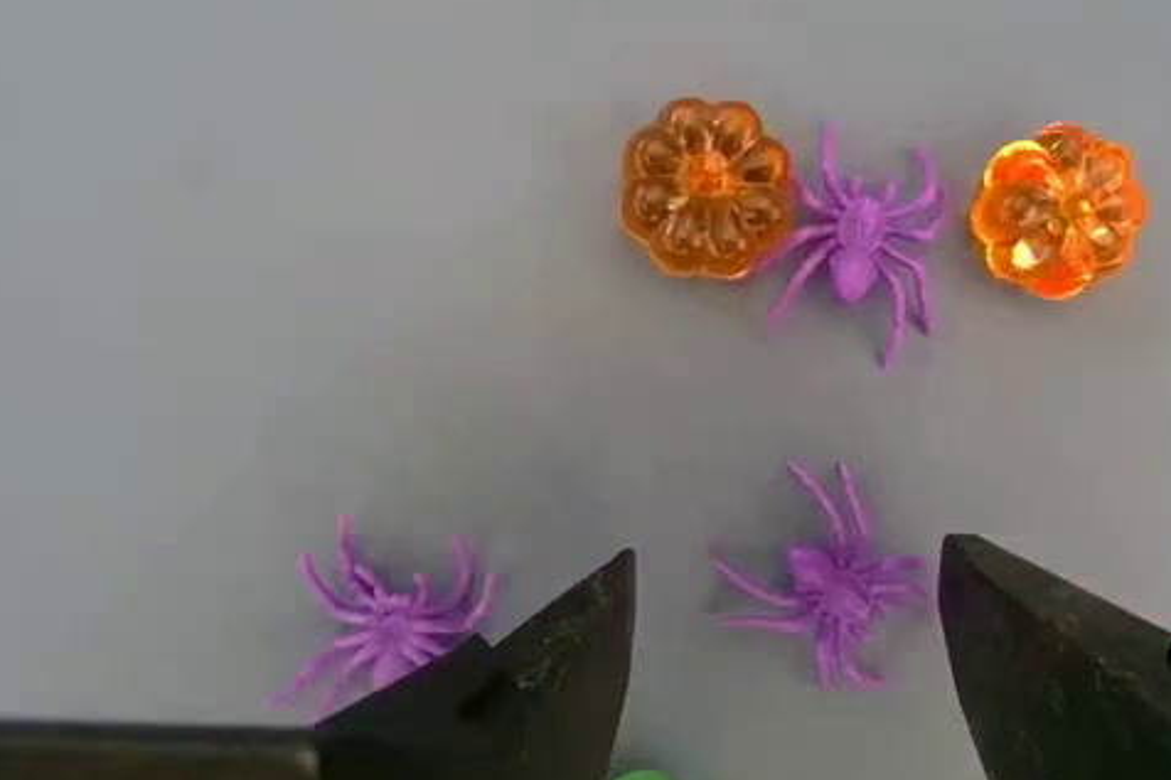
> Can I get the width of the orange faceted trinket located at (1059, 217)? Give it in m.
Roughly 0.022 m.
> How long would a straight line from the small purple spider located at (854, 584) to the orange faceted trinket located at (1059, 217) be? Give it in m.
I get 0.058 m.
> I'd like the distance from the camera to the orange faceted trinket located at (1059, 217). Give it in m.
0.109 m.
